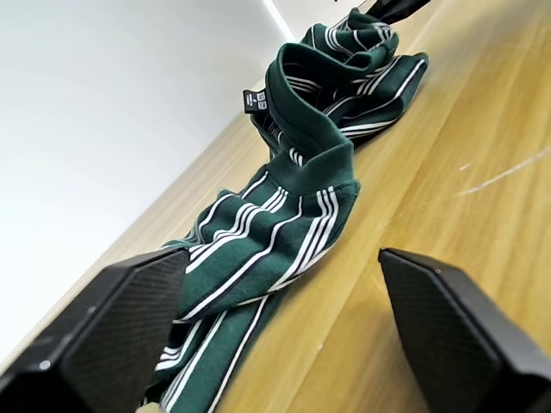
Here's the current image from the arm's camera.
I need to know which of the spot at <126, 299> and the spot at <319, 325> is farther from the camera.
the spot at <319, 325>

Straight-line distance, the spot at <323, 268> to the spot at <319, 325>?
about 3.3 cm

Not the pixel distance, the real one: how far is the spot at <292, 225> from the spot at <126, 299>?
about 10.1 cm

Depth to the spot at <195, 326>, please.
about 14.7 cm

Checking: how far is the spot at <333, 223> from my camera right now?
about 14.7 cm

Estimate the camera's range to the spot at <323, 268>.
about 15.0 cm

